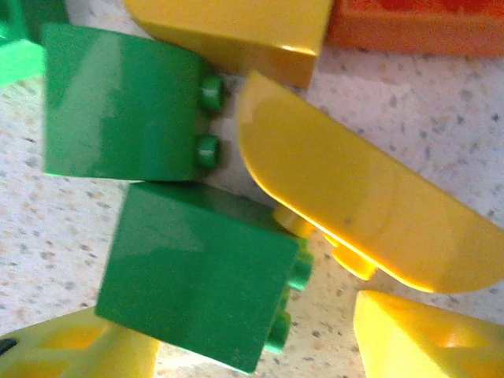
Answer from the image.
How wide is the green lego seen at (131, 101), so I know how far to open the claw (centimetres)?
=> About 4.0 centimetres.
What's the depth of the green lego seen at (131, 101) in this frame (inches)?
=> About 2.7 inches.
